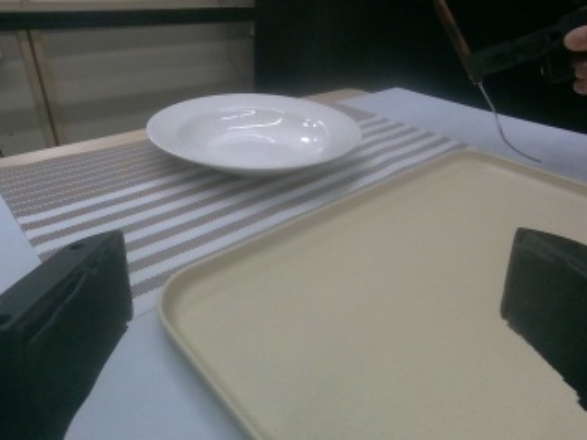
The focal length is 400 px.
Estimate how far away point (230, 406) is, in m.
0.167
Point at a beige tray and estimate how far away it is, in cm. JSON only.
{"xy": [342, 332], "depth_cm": 21.4}
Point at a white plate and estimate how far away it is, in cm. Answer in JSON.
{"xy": [246, 132], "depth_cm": 45.0}
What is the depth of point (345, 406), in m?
0.179
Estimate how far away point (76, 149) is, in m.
0.418
